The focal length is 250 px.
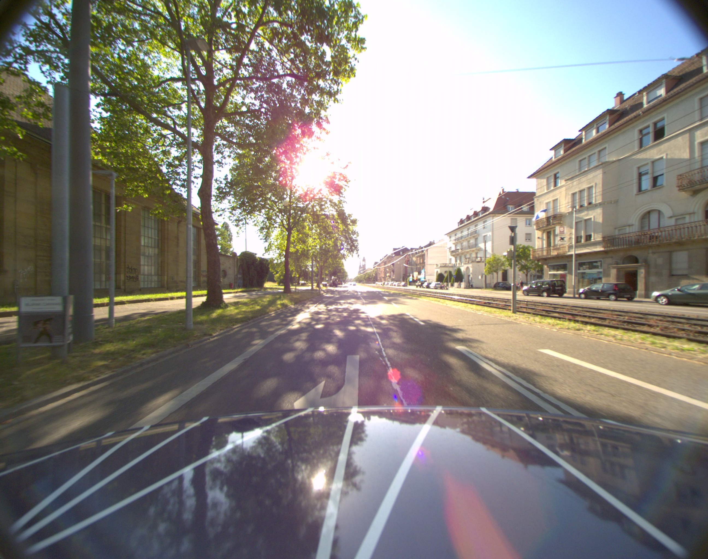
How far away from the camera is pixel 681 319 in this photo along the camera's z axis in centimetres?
938

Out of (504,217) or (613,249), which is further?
(504,217)

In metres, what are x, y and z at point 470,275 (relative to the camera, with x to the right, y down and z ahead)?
(24.90, -1.54, 53.78)

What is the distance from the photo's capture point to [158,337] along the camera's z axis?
23.0 feet

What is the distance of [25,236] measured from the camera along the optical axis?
11935 mm

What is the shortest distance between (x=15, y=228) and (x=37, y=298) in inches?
133

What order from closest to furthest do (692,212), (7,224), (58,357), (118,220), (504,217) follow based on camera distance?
(58,357) → (7,224) → (118,220) → (692,212) → (504,217)

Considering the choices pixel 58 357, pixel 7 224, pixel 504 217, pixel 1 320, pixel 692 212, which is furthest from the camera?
pixel 504 217

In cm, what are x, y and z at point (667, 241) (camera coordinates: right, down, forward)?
(2377, -309, 1893)

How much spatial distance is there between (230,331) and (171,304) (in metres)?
9.67

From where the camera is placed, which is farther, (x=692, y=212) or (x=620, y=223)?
(x=620, y=223)

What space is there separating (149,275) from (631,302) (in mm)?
36352

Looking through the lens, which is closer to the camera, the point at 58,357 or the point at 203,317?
the point at 58,357

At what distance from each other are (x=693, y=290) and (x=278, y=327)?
78.3ft

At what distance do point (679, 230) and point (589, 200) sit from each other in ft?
25.4

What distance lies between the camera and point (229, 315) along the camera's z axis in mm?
10787

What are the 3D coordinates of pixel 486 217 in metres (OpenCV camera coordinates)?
(29.01, -14.34, 54.98)

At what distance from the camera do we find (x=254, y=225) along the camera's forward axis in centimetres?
2812

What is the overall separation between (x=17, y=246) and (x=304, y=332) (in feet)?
48.7

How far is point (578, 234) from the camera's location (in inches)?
1033

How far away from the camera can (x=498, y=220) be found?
174 ft

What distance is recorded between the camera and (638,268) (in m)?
21.2

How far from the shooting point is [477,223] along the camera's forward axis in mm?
59376
